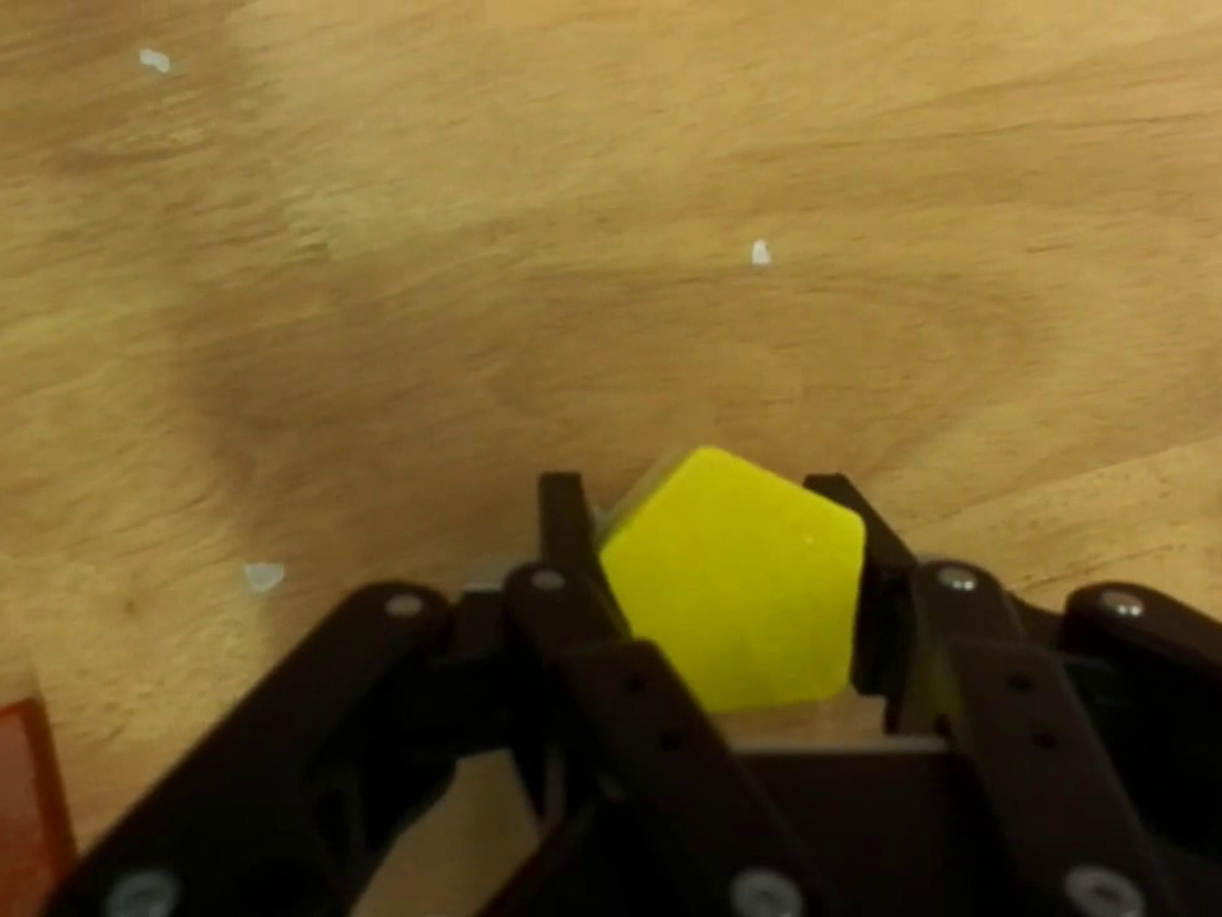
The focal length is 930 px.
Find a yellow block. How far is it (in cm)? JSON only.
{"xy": [731, 555], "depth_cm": 13.9}
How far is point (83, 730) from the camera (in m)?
0.171
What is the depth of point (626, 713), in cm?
9.2
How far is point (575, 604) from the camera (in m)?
0.120
